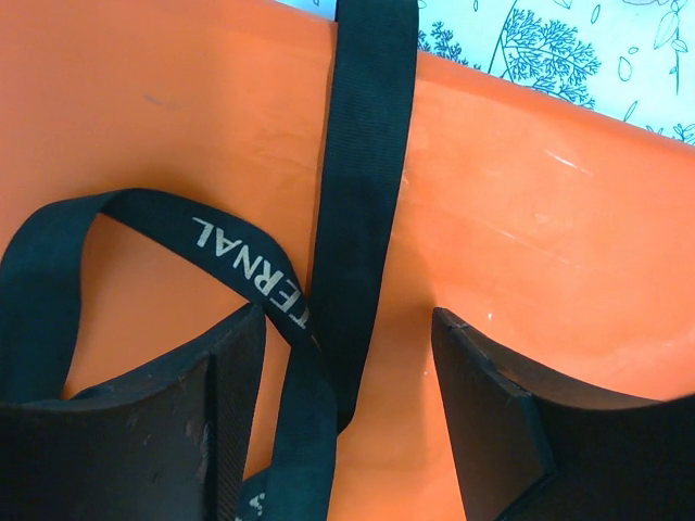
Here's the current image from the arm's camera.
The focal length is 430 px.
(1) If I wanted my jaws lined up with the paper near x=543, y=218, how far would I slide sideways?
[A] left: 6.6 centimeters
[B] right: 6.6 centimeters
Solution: B
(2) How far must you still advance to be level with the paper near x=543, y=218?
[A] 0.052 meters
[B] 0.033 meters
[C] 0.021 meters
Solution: C
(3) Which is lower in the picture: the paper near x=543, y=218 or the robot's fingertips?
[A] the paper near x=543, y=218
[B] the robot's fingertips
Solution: B
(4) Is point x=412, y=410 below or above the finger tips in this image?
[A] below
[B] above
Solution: A
